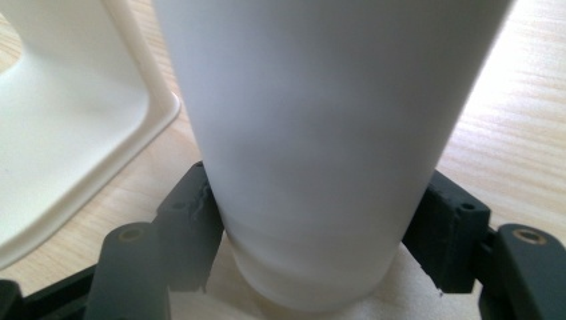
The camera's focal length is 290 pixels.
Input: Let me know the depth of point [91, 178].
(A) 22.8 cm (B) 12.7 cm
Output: B
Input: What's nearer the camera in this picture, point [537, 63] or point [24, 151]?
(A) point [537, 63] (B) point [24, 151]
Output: B
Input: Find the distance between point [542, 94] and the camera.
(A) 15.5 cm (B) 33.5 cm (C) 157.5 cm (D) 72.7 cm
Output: A
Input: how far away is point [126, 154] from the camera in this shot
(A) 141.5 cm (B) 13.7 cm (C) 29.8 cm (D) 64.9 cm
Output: B
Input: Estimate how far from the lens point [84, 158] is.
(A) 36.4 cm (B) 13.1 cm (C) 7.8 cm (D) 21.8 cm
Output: B
